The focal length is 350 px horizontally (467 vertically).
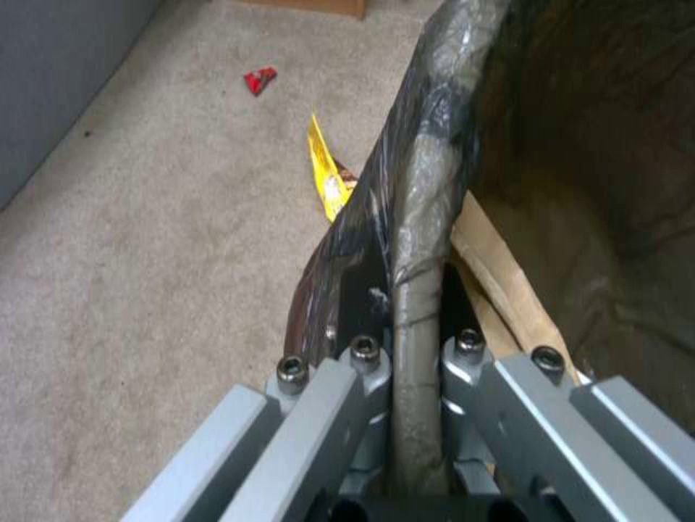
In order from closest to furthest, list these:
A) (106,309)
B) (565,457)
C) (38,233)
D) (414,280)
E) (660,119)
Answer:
(565,457) < (414,280) < (660,119) < (106,309) < (38,233)

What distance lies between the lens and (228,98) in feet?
2.227

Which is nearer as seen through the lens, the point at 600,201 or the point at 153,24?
the point at 600,201

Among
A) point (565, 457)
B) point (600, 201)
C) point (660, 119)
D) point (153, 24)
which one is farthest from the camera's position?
point (153, 24)

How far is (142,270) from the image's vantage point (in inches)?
18.95

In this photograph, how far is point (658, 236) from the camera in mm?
188

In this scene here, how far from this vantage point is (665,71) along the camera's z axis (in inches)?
6.12

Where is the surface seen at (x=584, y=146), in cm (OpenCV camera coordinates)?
(12.6, -4.7, 18.8)

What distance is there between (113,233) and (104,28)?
13.81 inches

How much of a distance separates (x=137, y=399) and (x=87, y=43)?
0.519m

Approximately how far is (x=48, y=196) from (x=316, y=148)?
1.371 ft

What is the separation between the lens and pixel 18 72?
512 millimetres

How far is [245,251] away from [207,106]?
0.954 feet

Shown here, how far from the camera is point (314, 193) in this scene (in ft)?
1.836

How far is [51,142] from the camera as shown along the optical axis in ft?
1.904

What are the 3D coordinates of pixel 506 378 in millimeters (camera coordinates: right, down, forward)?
(35, 19, 79)

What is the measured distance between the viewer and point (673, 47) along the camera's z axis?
0.492 ft

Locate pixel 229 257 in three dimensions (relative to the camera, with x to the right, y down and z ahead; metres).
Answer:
(-0.166, -0.007, 0.495)

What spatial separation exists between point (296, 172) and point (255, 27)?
15.69 inches

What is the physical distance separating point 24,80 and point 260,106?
0.351m

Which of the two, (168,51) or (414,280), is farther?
(168,51)

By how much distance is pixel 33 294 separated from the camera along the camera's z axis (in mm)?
456

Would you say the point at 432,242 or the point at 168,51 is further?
the point at 168,51
